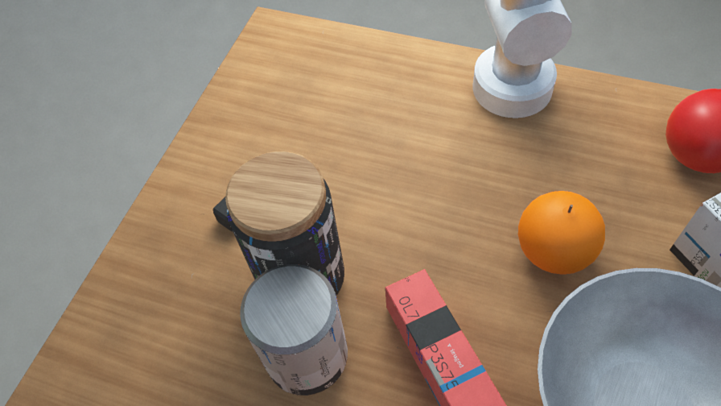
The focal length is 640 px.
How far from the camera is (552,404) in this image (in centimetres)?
49.6

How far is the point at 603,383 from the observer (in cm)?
53.8

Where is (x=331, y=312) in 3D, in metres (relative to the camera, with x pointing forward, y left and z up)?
(0.476, 0.022, -0.082)

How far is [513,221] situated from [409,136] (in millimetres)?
150

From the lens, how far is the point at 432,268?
61.2cm

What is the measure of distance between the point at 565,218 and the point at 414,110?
23.7cm

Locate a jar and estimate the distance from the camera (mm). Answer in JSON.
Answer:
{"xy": [284, 216], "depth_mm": 476}

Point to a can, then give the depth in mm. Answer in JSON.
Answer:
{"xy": [295, 328], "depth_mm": 470}

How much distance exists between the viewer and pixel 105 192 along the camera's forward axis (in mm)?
1479

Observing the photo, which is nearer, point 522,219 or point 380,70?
point 522,219

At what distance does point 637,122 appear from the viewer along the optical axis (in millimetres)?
692

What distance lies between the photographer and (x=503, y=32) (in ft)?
2.018

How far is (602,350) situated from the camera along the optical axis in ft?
1.799

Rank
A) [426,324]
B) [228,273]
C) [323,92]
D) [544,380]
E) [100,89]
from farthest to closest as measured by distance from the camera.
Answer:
[100,89], [323,92], [228,273], [426,324], [544,380]

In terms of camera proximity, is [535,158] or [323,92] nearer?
[535,158]

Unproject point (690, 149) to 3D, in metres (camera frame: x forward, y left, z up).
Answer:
(0.613, -0.318, 0.052)

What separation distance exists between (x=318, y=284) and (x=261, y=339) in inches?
2.31

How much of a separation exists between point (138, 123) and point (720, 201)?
4.497 feet

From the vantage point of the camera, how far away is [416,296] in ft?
1.799
